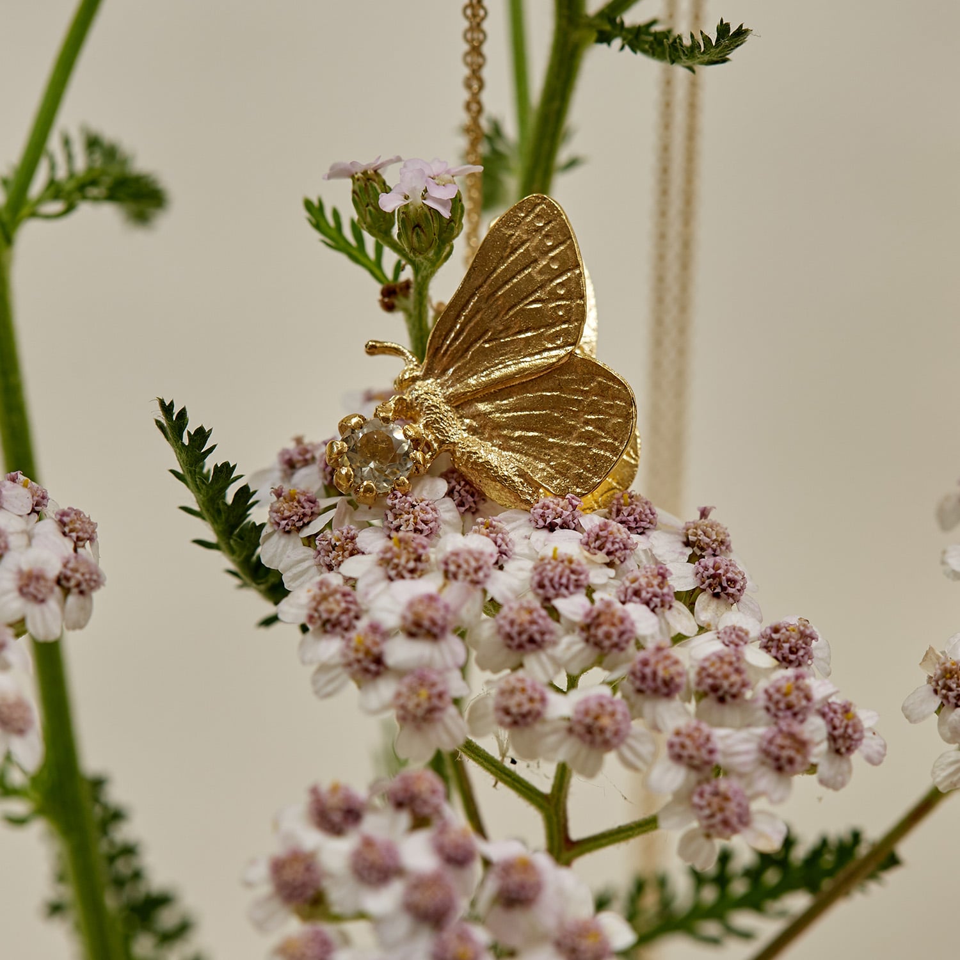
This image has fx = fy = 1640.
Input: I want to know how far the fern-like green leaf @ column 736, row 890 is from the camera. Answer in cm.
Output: Estimated at 10.0 cm.
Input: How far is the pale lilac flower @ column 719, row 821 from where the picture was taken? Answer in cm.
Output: Approximately 7.8 cm.
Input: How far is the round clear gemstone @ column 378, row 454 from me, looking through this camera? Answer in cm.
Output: I'd say 8.8 cm.
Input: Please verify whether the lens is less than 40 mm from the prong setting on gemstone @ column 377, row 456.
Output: no
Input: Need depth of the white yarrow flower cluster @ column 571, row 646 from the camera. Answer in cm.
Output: That's 8.1 cm.
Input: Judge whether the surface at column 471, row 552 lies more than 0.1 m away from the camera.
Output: no
